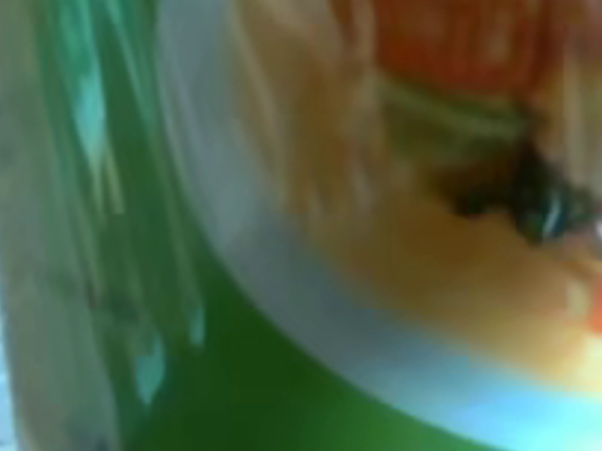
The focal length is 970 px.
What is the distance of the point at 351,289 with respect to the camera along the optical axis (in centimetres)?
5.6

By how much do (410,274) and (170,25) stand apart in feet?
0.066

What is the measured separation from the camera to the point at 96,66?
0.200 feet

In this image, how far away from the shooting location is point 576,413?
0.055 meters

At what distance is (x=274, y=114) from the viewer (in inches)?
2.20

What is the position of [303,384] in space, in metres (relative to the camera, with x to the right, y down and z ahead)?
(0.000, 0.009, 0.058)

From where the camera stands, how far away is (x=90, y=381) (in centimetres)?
6.6

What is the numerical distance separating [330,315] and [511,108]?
0.052ft

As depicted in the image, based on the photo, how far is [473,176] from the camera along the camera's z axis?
53 millimetres

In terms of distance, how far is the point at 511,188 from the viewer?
0.175 ft

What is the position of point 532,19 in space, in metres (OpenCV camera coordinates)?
(0.013, -0.011, 0.051)

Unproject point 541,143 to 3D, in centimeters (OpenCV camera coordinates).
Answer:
(1.4, -0.5, 5.3)

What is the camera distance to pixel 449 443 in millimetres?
56

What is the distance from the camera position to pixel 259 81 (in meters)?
0.056
